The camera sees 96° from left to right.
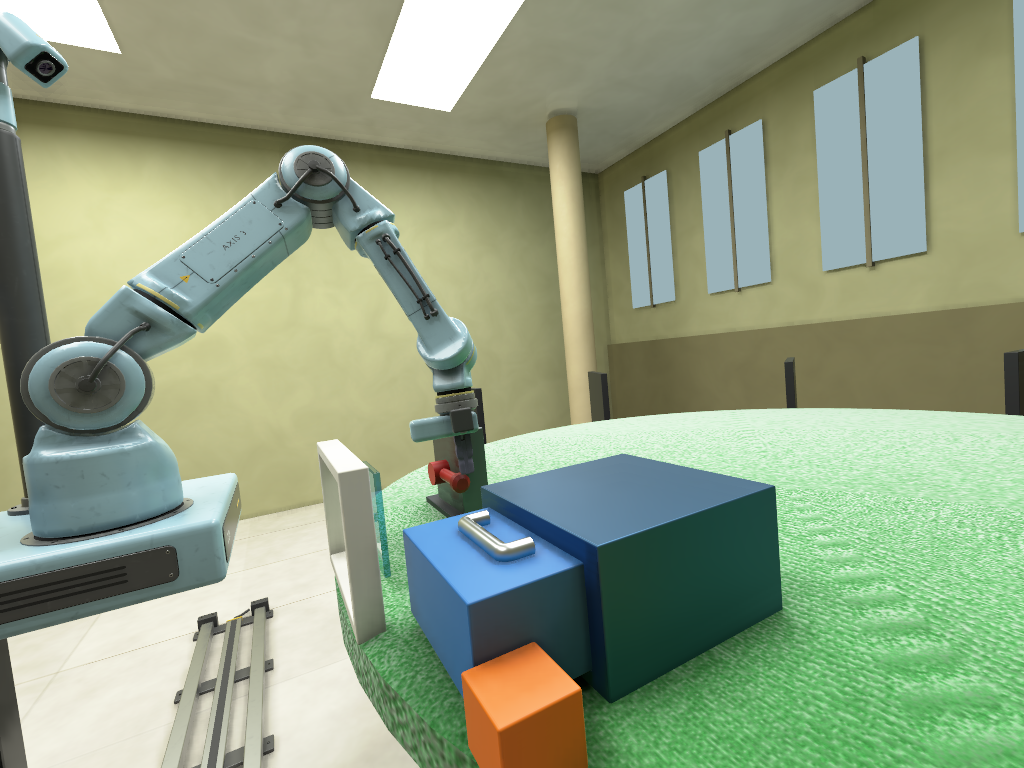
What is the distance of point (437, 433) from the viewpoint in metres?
0.712

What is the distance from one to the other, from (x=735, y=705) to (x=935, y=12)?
3.835 m

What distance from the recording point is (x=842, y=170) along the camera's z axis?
2.974 metres

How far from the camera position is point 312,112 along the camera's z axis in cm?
339.8

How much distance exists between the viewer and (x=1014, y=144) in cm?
231.9

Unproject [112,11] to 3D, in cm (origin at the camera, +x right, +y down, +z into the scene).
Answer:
(-204.0, -190.2, 233.8)

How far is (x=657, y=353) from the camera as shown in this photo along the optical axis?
4519mm

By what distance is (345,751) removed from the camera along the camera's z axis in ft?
4.217

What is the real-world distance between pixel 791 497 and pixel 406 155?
4.258 m

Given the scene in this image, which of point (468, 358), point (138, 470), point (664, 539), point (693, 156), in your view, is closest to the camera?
point (664, 539)

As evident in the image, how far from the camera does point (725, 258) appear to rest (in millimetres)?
3784

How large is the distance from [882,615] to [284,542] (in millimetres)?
3224

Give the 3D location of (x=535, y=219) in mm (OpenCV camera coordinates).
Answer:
(243, -1698, 4725)

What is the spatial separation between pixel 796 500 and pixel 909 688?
43.4 centimetres

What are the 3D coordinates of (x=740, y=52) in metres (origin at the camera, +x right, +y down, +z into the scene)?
(1.573, -2.283, 3.152)

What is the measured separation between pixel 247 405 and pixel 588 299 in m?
2.824

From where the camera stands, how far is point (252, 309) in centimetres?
355.1

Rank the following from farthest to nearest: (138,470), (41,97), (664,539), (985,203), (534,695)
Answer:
(41,97) → (985,203) → (138,470) → (664,539) → (534,695)

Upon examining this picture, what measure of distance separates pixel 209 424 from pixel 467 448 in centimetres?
347.8

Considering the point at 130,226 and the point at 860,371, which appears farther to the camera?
the point at 130,226

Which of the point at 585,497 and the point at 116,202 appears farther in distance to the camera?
the point at 116,202

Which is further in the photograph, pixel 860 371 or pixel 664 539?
pixel 860 371

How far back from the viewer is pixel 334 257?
3825 millimetres
